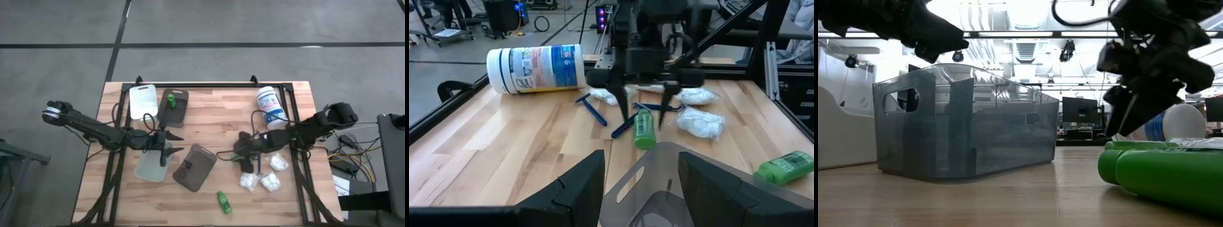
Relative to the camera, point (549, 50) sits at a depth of 530 millimetres.
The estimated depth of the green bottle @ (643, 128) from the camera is 398 millimetres.
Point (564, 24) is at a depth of 4491 millimetres.
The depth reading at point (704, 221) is 78 millimetres.
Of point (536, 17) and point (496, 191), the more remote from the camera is point (536, 17).
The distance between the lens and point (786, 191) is 218 millimetres.
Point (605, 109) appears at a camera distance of 505 millimetres.
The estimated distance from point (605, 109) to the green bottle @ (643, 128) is 133 millimetres.
